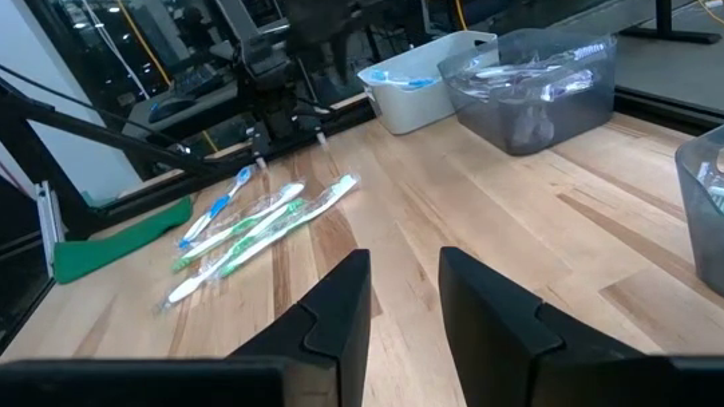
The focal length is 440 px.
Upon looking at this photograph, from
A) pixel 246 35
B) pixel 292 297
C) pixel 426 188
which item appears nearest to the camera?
pixel 292 297

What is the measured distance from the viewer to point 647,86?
93.64 inches

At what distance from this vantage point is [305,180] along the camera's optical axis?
1.985ft

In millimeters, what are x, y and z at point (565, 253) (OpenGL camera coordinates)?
(151, -37, -319)

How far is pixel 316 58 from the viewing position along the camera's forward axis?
0.539 metres

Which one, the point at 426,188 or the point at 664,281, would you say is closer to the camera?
the point at 664,281

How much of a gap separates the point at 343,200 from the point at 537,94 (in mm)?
241

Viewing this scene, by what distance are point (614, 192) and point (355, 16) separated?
0.335m

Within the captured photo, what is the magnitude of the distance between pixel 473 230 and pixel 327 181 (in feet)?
0.827

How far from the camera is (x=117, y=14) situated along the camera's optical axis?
10.566 ft

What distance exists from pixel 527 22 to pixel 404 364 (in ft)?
13.480

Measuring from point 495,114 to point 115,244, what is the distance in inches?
21.85

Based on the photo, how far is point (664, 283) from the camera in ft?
0.878

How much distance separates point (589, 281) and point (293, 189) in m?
0.384

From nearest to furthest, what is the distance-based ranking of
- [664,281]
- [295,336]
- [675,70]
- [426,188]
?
1. [295,336]
2. [664,281]
3. [426,188]
4. [675,70]

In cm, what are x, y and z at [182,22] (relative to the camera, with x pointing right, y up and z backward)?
(-140.8, 142.6, -337.4)

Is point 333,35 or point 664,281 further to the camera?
point 333,35

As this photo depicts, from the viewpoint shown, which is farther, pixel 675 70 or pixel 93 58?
pixel 93 58

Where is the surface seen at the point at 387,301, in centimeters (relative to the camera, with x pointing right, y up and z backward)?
(2.0, -7.7, -34.3)

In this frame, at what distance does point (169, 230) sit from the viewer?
616mm

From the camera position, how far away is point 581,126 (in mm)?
451

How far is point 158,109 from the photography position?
1.104 m

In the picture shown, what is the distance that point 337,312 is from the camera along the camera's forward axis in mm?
72
